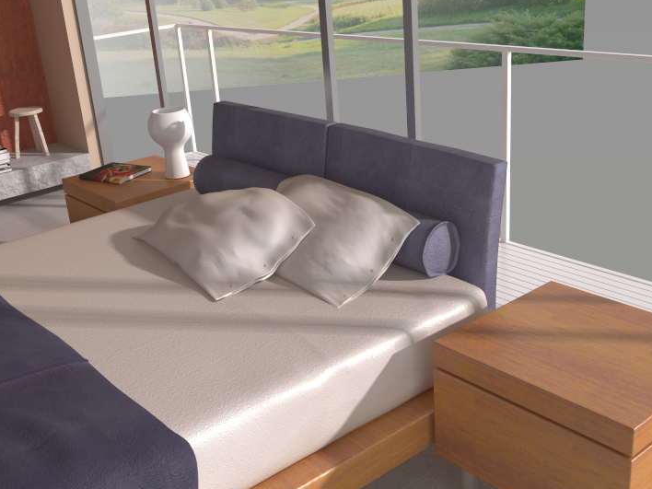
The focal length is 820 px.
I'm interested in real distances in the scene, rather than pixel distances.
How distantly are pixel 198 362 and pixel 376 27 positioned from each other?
68.5 feet

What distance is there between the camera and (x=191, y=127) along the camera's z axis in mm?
4029

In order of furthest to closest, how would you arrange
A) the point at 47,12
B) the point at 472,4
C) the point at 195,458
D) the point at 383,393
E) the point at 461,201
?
the point at 472,4, the point at 47,12, the point at 461,201, the point at 383,393, the point at 195,458

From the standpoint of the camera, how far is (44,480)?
1812mm

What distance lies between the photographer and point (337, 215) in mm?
2838

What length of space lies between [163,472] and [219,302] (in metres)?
0.85

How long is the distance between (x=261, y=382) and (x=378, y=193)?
110 cm

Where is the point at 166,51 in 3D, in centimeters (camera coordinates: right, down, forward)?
(-439, -531, 2232)

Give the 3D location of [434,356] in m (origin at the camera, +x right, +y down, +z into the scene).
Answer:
(0.31, 0.32, 2.36)

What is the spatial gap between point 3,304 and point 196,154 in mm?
3828

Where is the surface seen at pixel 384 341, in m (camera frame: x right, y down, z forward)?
(0.17, 0.28, 2.38)

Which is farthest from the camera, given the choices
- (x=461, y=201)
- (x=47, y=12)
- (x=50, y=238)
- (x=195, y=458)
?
(x=47, y=12)

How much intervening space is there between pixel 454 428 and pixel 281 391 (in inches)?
22.0

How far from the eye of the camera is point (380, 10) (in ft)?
72.2

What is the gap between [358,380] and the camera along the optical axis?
7.62 feet

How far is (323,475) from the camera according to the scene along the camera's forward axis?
223cm

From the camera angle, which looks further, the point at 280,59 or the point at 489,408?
the point at 280,59

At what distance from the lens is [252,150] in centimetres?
364

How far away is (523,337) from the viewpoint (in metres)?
2.33

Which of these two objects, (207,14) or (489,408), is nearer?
(489,408)

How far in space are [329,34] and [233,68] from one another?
19371 mm

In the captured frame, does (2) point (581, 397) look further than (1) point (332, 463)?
No

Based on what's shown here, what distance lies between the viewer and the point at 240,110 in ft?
12.1
